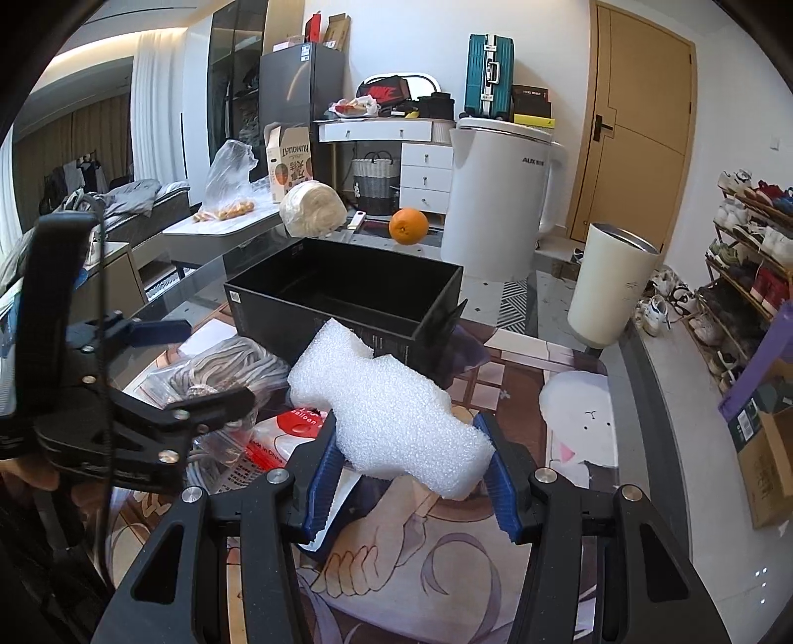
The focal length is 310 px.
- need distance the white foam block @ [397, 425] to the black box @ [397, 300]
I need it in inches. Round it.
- 9 inches
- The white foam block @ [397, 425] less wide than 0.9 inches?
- no
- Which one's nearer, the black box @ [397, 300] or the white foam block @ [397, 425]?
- the white foam block
